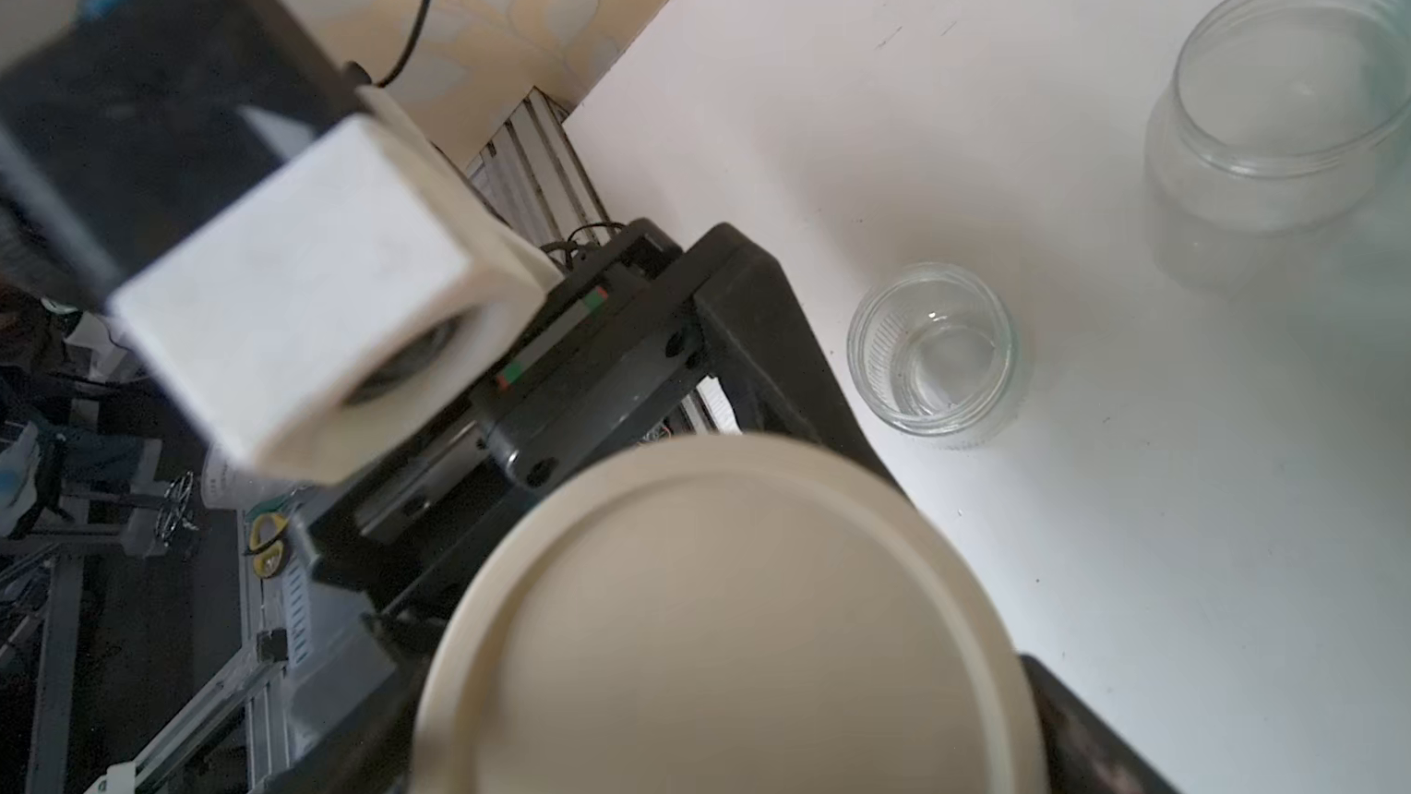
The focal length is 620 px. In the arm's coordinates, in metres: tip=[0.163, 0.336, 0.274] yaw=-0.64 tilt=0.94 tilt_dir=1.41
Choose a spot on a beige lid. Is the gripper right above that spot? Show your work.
Beige lid: pixel (723, 713)
Going straight down, the gripper lands at: (994, 615)
Error right in the image ≈ 0.009 m (as if seen from straight overhead; perspective puts the point's pixel left of the landing spot)
Error up in the image ≈ 0.001 m
Image right, in the arm's axes = (cos(yaw), sin(yaw)) = (cos(-0.64), sin(-0.64)) = (0.802, -0.597)
Image up, in the arm's axes = (-sin(yaw), cos(yaw)) = (0.597, 0.802)
Move = error right · image right + error up · image up = 0.009 · (0.802, -0.597) + 0.001 · (0.597, 0.802) = (0.008, -0.005) m
Target = tip + move = (0.163, 0.336) + (0.008, -0.005) = (0.171, 0.331) m
Distance to move = √(0.008² + (-0.005)²) = 0.009 m
Lined up (within 0.02 m)? 0.009 < 0.02, so yes
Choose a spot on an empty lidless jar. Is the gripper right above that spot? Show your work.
Empty lidless jar: pixel (1298, 107)
Going straight down, the gripper lands at: (994, 615)
Error right in the image ≈ 0.127 m
Error up in the image ≈ 0.148 m
Image right, in the arm's axes = (cos(yaw), sin(yaw)) = (cos(-0.64), sin(-0.64)) = (0.802, -0.597)
Image up, in the arm's axes = (-sin(yaw), cos(yaw)) = (0.597, 0.802)
Move = error right · image right + error up · image up = 0.127 · (0.802, -0.597) + 0.148 · (0.597, 0.802) = (0.190, 0.043) m
Target = tip + move = (0.163, 0.336) + (0.190, 0.043) = (0.353, 0.379) m
Distance to move = √(0.190² + 0.043²) = 0.195 m
Lined up (within 0.02 m)? 0.195 ≥ 0.02, so no
